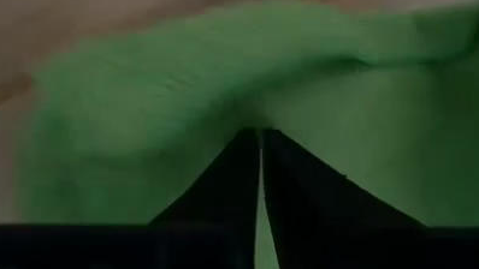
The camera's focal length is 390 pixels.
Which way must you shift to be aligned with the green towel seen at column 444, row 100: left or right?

right

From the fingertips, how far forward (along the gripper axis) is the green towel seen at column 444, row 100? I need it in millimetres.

39 millimetres

